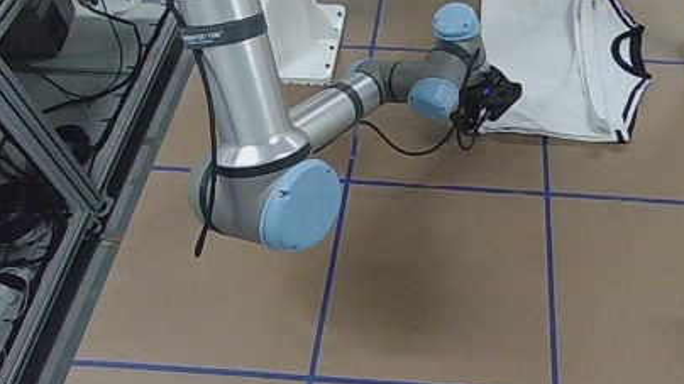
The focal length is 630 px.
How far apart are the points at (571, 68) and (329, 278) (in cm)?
74.0
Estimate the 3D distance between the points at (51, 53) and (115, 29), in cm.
25.9
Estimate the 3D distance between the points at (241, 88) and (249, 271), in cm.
53.4
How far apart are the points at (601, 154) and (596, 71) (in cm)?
23.9
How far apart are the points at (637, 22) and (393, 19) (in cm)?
60.4
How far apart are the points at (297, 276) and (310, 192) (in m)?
0.429
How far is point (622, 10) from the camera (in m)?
1.564
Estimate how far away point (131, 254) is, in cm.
115.4
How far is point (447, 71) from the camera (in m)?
1.029
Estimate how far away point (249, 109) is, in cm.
69.8
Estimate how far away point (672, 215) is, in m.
1.218
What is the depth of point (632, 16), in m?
1.562
